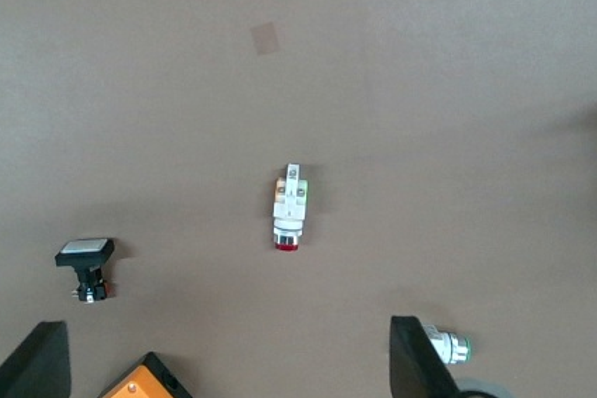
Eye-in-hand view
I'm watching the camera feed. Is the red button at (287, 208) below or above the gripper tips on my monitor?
The red button at (287, 208) appears above the gripper tips in the shot.
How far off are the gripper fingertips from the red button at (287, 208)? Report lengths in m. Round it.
About 0.35 meters straight-line.
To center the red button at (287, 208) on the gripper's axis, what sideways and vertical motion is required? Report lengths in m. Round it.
The gripper should go 0.03 meters right and 0.05 meters down.
